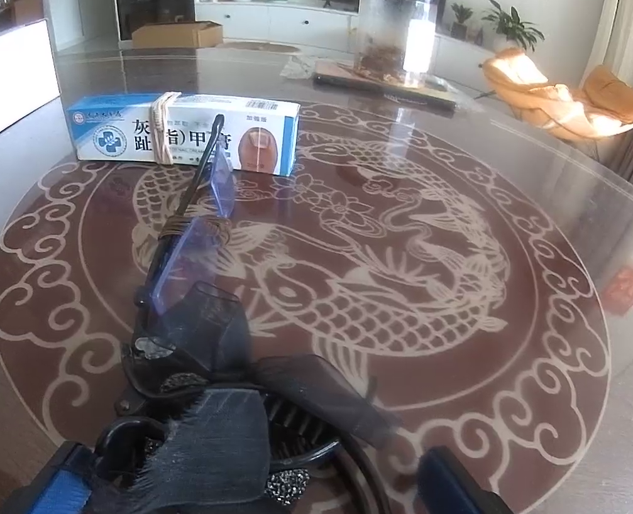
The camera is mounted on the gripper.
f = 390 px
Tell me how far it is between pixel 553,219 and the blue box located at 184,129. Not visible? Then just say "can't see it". 26.1 cm
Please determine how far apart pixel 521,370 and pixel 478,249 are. 7.7 cm
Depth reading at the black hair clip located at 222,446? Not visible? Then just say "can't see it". 8.2 cm
